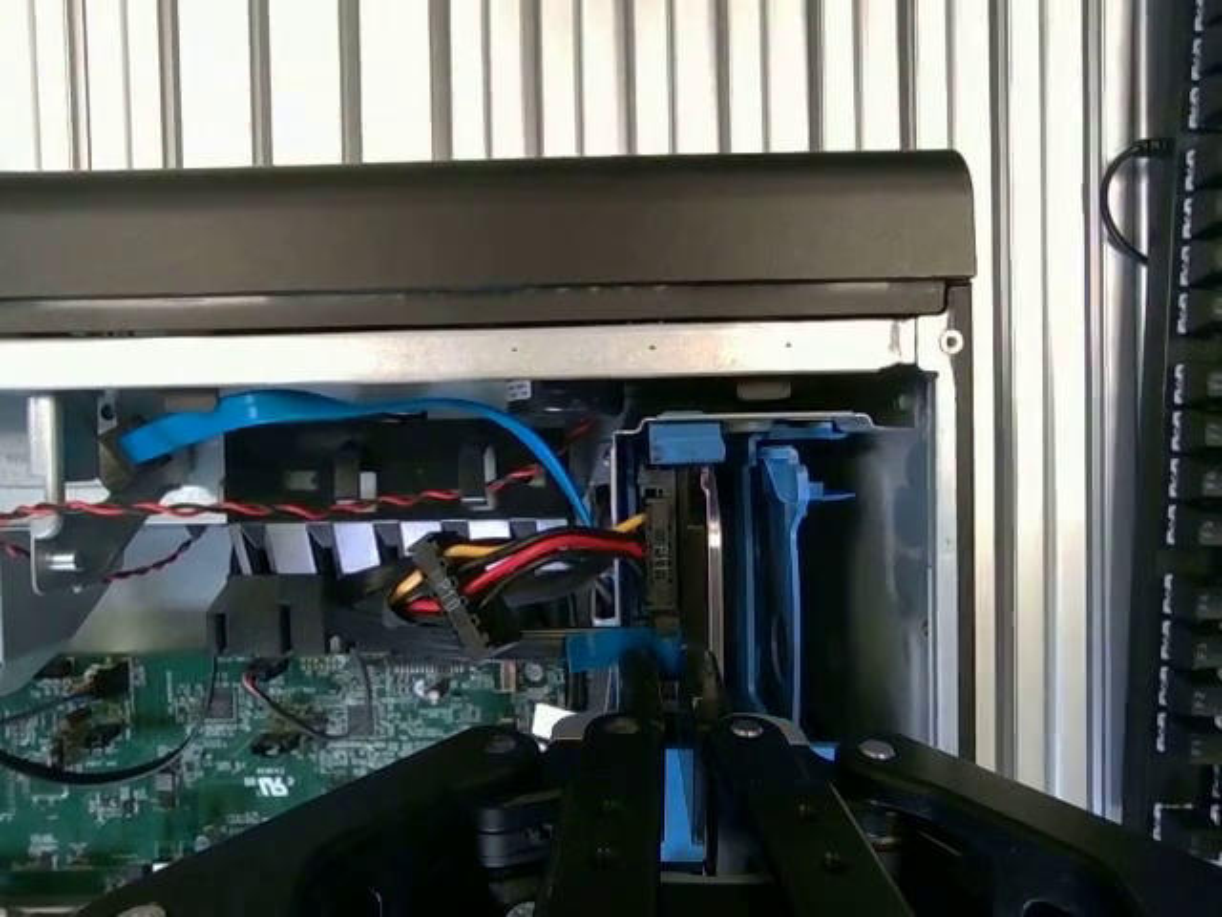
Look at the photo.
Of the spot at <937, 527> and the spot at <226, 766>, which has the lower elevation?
the spot at <226, 766>
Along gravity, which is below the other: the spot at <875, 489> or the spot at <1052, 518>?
the spot at <1052, 518>
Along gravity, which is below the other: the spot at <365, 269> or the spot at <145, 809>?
the spot at <145, 809>
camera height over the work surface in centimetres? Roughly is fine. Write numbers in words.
thirty-three centimetres
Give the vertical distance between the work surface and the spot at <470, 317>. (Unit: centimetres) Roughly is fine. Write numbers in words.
seventeen centimetres
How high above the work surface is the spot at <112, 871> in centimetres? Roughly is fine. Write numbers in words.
two centimetres
